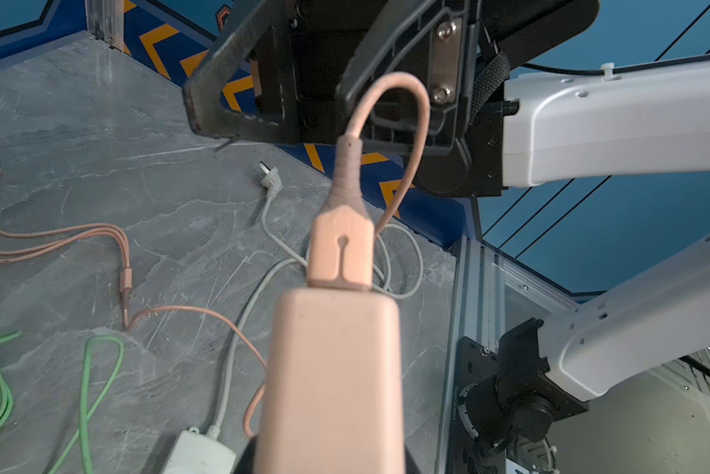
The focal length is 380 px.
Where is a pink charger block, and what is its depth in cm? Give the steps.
Location: (334, 405)
Edges: (260, 431), (403, 439)
Apparent size = √((403 − 260)² + (439 − 431)²) = 143 px
Actual size ≈ 2.6 cm
Distance from the camera = focal length × actual size / apparent size = 380 × 2.6 / 143 = 6.9 cm
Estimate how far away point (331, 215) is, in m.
0.089
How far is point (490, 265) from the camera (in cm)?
67.6
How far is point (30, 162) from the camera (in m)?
0.448
